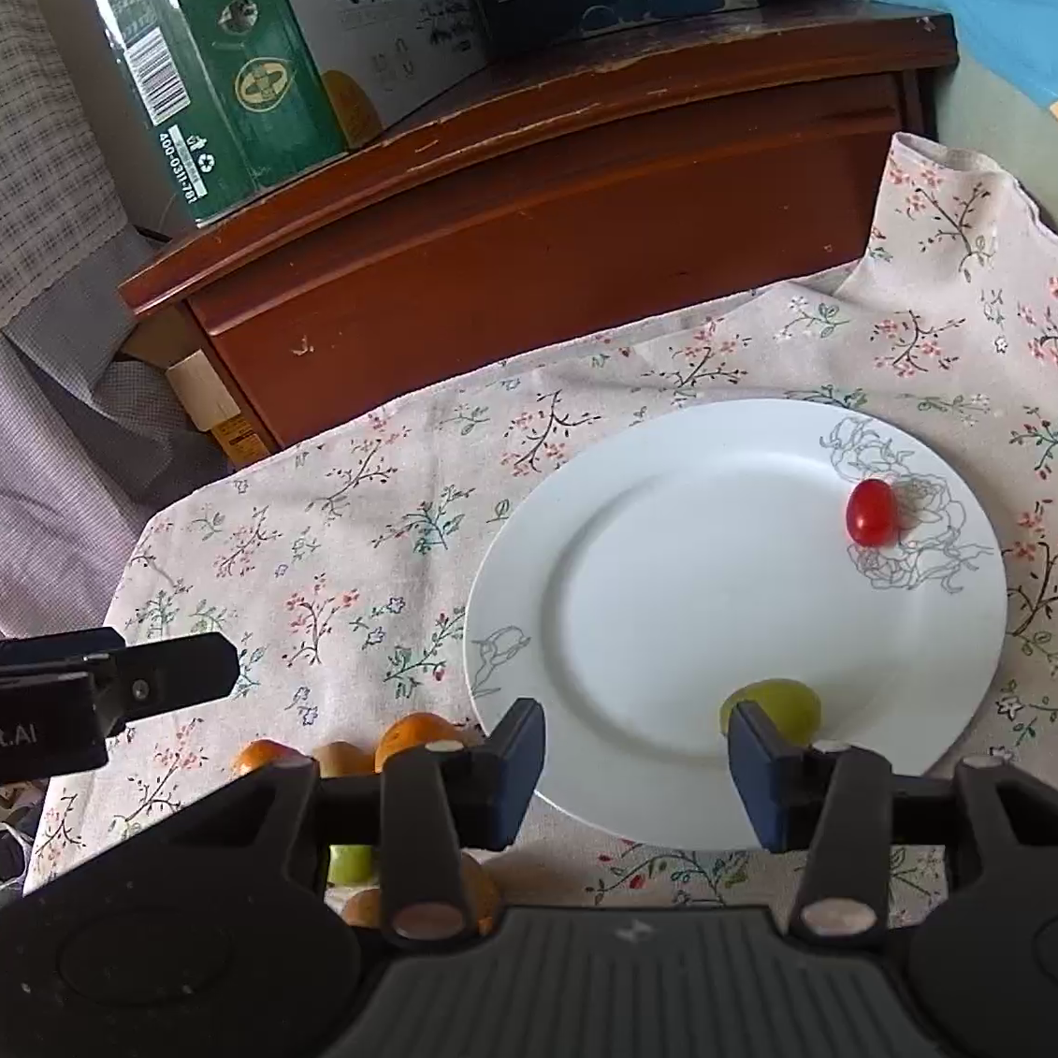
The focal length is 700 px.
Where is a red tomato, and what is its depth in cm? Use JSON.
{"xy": [872, 511], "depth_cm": 25.2}
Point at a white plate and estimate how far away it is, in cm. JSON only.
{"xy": [643, 813], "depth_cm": 20.5}
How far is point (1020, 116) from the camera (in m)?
0.229
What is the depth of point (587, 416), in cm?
35.4
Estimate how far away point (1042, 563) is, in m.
0.236
